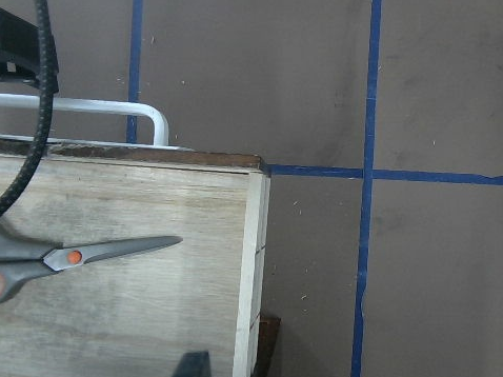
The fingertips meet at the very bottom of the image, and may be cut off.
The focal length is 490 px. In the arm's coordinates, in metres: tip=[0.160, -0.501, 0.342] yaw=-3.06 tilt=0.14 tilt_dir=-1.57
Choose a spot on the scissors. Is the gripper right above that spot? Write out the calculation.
Scissors: pixel (13, 261)
Going straight down, the gripper lands at: (332, 250)
Error right in the picture ≈ -0.247 m
Error up in the picture ≈ 0.011 m (as if seen from straight overhead; perspective puts the point's pixel below the landing spot)
Picture right, in the arm's axes = (cos(yaw), sin(yaw)) = (cos(-3.06), sin(-3.06)) = (-0.997, -0.082)
Picture up, in the arm's axes = (-sin(yaw), cos(yaw)) = (0.082, -0.997)
Move = error right · picture right + error up · picture up = -0.247 · (-0.997, -0.082) + 0.011 · (0.082, -0.997) = (0.247, 0.009) m
Target = tip + move = (0.160, -0.501) + (0.247, 0.009) = (0.407, -0.492) m
Distance to move = √(0.247² + 0.009²) = 0.247 m
Lined up (within 0.02 m)? 0.247 ≥ 0.02, so no
